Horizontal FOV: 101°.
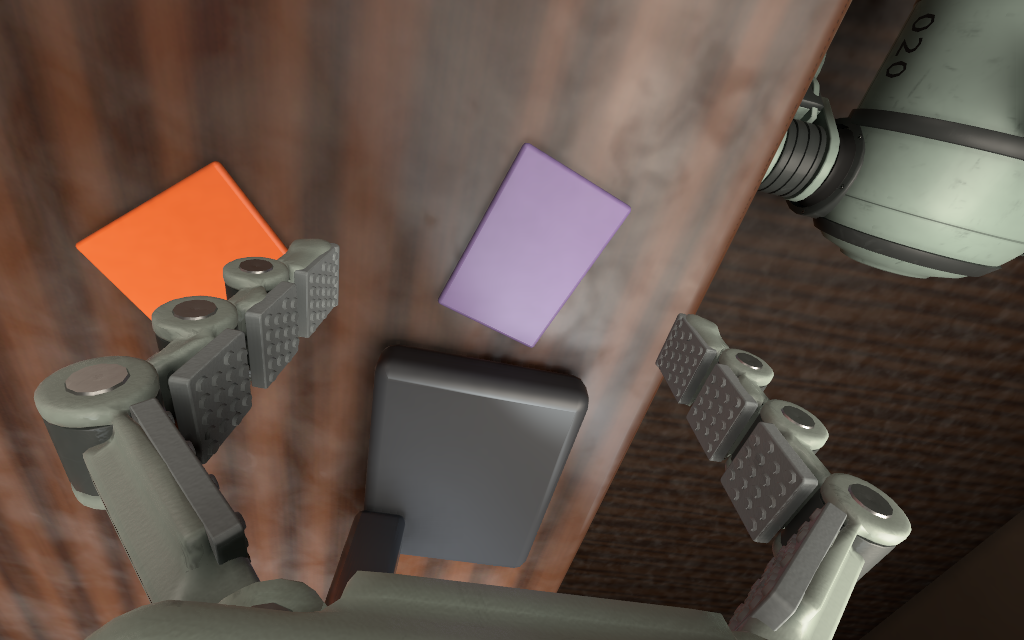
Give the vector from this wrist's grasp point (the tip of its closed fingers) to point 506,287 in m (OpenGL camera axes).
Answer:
(-0.002, 0.014, -0.090)

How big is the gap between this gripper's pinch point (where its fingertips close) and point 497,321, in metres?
0.102

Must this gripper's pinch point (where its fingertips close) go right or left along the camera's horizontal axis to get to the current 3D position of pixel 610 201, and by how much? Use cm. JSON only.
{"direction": "right", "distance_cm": 5.1}

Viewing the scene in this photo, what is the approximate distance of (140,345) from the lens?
0.264 meters

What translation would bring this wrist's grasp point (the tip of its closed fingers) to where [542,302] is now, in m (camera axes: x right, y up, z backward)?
(0.018, 0.006, -0.095)

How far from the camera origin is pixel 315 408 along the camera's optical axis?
0.950 feet

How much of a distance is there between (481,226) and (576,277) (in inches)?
2.34

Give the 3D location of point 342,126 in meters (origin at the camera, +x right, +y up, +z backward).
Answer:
(-0.081, 0.092, -0.203)

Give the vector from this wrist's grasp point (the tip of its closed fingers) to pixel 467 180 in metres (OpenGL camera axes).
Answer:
(-0.022, 0.066, -0.066)

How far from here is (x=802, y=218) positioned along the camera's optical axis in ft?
3.351

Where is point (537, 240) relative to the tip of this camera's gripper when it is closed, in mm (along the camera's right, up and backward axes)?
(14, 38, -77)

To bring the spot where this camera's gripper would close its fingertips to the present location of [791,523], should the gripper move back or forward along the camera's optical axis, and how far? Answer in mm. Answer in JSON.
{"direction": "back", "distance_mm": 53}

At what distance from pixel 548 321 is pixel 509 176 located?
0.085 meters

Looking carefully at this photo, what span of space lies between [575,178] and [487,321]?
9.3cm

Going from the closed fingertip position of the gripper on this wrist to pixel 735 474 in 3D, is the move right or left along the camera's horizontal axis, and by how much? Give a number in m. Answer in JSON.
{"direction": "right", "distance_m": 0.058}

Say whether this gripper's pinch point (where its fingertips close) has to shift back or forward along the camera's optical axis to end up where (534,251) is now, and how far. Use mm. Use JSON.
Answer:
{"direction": "forward", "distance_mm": 80}

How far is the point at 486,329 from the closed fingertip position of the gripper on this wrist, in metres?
0.111

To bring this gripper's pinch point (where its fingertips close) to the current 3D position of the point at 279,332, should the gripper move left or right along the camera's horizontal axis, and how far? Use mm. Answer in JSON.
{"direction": "left", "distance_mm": 57}

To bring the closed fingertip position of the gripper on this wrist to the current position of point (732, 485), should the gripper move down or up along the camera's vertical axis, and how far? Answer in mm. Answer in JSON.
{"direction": "down", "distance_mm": 47}

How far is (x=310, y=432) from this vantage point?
0.301m
